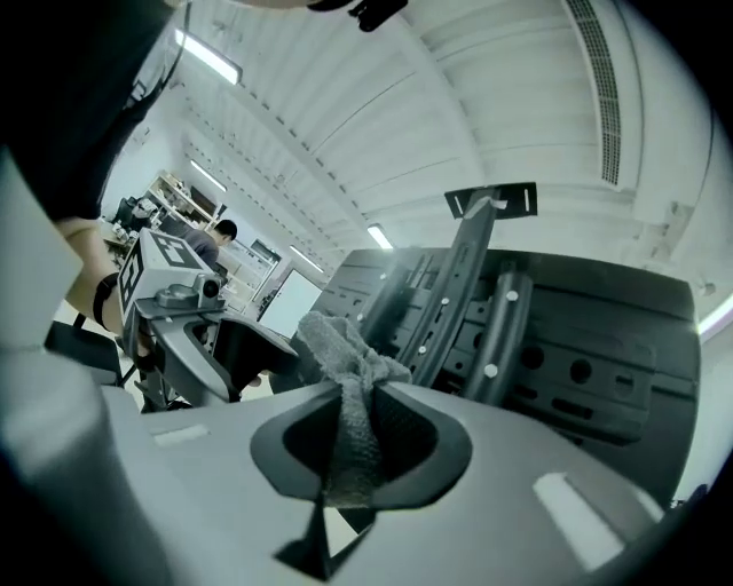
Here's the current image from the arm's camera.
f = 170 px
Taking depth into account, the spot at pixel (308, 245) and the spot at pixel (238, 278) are 2.2 meters apart.
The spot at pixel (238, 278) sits 4.1 meters from the camera.
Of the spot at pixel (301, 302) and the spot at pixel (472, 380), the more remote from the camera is the spot at pixel (301, 302).
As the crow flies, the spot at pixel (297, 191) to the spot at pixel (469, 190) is 3.2 meters.
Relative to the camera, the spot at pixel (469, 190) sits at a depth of 0.4 meters.
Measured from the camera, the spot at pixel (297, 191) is 2.7 meters away.
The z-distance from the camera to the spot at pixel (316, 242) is 4.0 meters.
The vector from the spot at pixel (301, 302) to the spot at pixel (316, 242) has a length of 2.1 meters.
